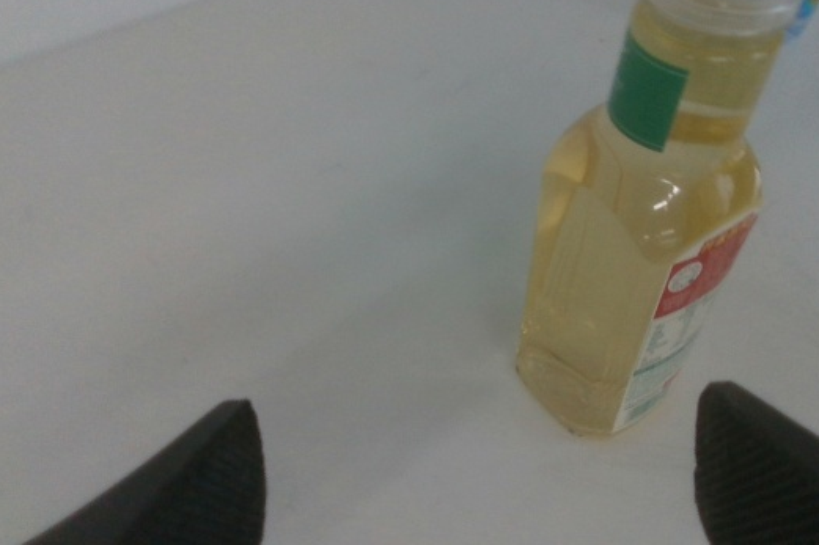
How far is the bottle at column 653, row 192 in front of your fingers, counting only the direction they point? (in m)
Still 0.103 metres.

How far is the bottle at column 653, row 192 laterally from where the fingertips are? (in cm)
Estimate: 5.2 centimetres right.

